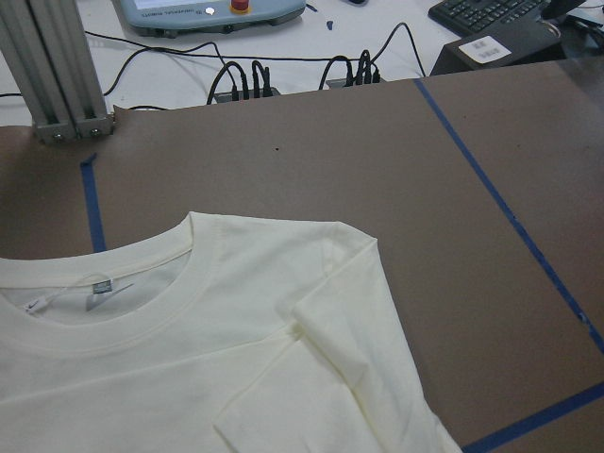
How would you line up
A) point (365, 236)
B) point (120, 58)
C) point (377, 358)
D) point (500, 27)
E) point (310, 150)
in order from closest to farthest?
point (377, 358)
point (365, 236)
point (310, 150)
point (120, 58)
point (500, 27)

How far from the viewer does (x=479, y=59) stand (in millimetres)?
677

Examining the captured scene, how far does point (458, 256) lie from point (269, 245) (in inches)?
7.22

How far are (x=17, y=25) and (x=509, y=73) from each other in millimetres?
578

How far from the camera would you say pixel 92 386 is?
31.4 cm

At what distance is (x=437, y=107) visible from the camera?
54.3cm

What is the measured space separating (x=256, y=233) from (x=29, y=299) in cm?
18.8

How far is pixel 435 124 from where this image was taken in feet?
1.723

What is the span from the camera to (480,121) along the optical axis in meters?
0.542

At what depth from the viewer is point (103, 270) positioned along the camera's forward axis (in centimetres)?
36.2

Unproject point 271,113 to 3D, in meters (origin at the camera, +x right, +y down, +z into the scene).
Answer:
(-0.035, -0.129, 0.491)

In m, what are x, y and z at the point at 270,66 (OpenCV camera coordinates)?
(-0.051, -0.258, 0.697)

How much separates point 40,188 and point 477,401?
417 mm

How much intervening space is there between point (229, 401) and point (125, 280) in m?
0.130

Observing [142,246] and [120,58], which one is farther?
[120,58]

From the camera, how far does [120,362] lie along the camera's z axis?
12.82 inches

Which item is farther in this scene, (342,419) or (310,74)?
(310,74)

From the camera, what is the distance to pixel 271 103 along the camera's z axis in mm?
501

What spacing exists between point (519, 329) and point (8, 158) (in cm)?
49.2

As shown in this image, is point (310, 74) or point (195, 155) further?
point (310, 74)

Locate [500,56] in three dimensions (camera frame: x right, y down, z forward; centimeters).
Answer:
(31.4, -27.4, 69.3)

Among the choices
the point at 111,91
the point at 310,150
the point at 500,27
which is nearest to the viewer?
the point at 310,150

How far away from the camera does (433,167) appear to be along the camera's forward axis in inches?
19.13
